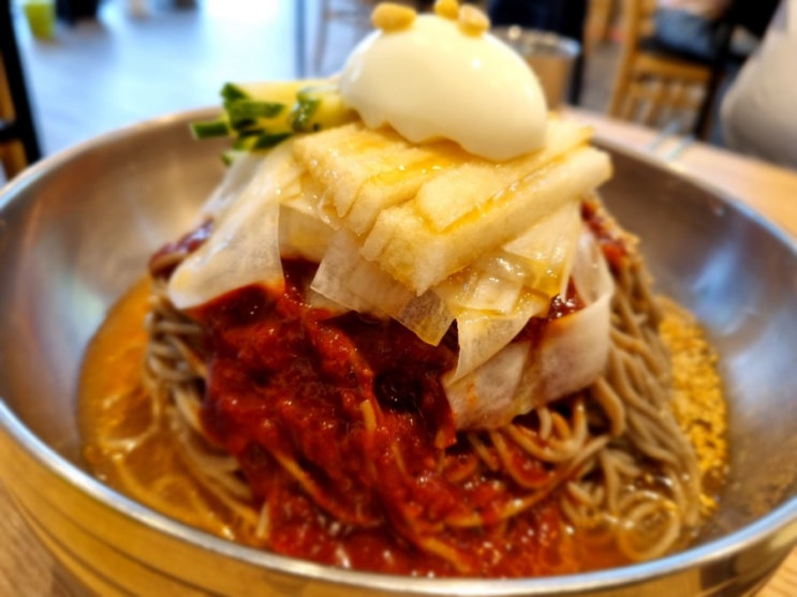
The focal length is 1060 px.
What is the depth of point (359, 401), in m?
0.202
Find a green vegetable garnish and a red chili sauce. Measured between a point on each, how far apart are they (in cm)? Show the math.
Green vegetable garnish: at (272, 114), depth ~ 22.2 cm
Red chili sauce: at (353, 460), depth ~ 20.3 cm
Offset across the image ~ 7.2 cm
Depth offset = 22.2 - 20.3 = 1.9 cm
Distance = sqrt(offset across the image**2 + depth offset**2) = sqrt(7.2**2 + 1.9**2) = 7.4 cm
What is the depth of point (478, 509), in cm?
21.4
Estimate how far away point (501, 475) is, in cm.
21.8
